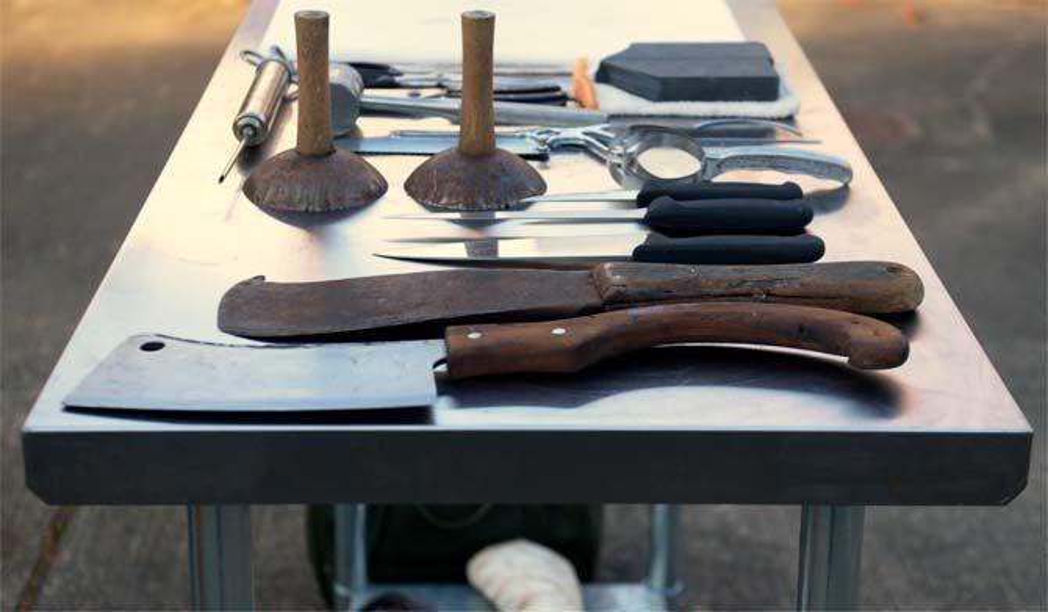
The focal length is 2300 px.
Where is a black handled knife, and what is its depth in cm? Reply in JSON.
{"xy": [620, 249], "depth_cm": 171.1}
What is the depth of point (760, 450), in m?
1.494
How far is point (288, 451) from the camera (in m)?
1.484
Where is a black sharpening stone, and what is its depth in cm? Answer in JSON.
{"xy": [693, 71], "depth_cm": 206.5}
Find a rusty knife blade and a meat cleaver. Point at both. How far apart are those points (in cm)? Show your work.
Rusty knife blade: at (401, 302), depth ≈ 160.2 cm
Meat cleaver: at (465, 360), depth ≈ 152.6 cm
Difference across the image ≈ 6.0 cm
Depth difference = 160.2 - 152.6 = 7.6 cm
Total distance = √(difference across the image² + depth difference²) = √(6.0² + 7.6²) = 9.7 cm
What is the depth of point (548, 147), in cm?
195.9
